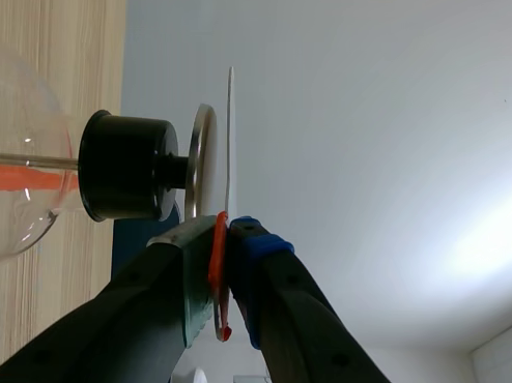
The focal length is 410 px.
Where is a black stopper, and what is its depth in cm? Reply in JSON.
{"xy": [132, 170], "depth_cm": 13.2}
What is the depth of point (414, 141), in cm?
127.0
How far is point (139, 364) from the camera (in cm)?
7.9
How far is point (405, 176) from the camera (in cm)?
140.3
